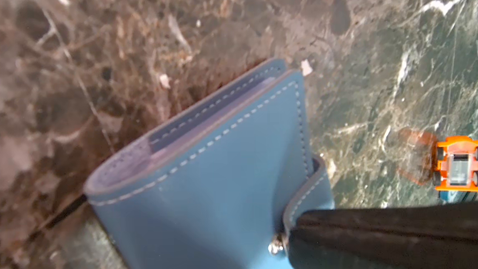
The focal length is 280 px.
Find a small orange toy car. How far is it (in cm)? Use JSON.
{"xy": [459, 153], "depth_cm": 22.5}
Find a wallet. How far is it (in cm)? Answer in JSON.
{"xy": [234, 148], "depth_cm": 7.6}
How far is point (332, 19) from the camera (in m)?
0.122
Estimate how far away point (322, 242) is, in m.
0.079
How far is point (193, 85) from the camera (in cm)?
8.7
